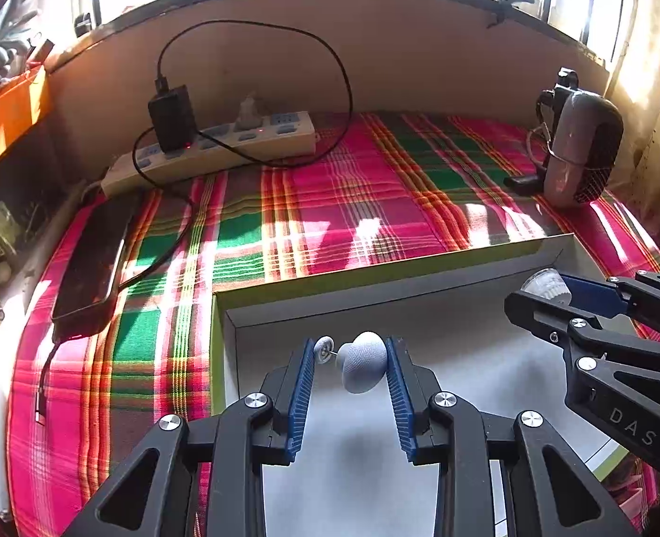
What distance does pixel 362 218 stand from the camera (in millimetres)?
220

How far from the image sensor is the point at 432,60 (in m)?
0.32

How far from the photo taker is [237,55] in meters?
0.28

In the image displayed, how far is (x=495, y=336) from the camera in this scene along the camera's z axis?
0.490 feet

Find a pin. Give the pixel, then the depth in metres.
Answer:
(363, 367), 0.103 metres

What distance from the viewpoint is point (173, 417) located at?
0.07m

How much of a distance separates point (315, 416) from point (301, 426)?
0.05m

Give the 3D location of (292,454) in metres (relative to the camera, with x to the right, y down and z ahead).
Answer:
(-0.011, 0.050, 0.067)

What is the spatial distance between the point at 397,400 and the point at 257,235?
157 millimetres

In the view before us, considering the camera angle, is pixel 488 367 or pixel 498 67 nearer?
pixel 488 367

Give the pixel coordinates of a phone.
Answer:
(92, 261)

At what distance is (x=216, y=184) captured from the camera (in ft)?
0.86

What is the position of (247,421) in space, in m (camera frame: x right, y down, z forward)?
(-0.023, 0.041, 0.069)

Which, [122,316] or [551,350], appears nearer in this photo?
[551,350]

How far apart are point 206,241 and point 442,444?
0.20 meters

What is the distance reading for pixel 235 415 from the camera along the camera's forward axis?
71 mm

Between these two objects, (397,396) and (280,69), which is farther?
(280,69)

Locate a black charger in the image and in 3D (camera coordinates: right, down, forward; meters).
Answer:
(173, 119), at (-0.169, -0.156, 0.245)

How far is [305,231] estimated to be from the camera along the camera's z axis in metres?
0.21

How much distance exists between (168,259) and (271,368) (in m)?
0.12
